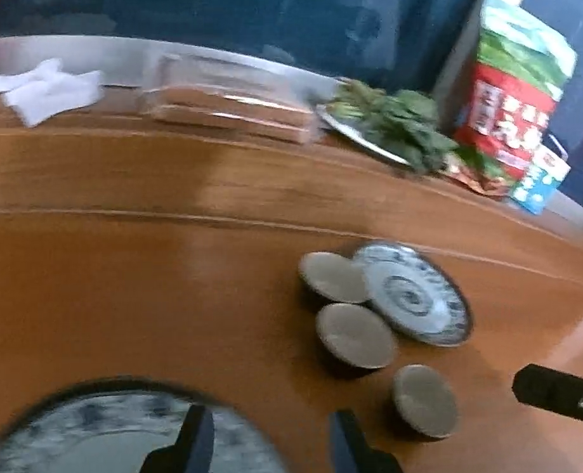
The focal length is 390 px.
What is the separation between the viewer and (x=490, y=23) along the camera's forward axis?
366 mm

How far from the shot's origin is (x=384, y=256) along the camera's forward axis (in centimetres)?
42.3

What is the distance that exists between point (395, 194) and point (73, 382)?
359 millimetres

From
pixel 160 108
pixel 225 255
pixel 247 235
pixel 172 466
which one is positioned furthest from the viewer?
pixel 247 235

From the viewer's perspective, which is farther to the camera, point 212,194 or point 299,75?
point 299,75

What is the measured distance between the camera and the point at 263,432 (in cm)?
21.8

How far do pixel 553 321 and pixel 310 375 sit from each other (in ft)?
1.541

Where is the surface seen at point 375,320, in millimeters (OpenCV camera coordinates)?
(66, 63, 292)

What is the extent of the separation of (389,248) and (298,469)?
28.3 centimetres

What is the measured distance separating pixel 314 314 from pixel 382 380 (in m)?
0.079

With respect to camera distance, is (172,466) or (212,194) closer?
(172,466)

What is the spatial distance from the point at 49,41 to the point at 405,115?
15.43 inches

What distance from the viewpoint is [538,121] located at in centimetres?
41.3

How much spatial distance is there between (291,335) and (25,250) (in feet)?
0.752

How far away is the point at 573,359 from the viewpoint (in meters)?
0.447

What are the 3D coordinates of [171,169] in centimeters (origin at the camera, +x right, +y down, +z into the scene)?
(-10.2, -6.1, 32.7)

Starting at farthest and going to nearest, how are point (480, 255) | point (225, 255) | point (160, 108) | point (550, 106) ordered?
point (480, 255)
point (550, 106)
point (225, 255)
point (160, 108)

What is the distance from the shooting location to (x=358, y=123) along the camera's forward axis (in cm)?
41.0

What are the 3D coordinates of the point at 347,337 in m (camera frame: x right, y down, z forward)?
(0.041, 0.071, 0.270)

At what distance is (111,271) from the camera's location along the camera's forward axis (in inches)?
11.03

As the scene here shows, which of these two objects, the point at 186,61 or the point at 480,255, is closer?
the point at 186,61

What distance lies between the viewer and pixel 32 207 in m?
0.295

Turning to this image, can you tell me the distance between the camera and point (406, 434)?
0.253 meters
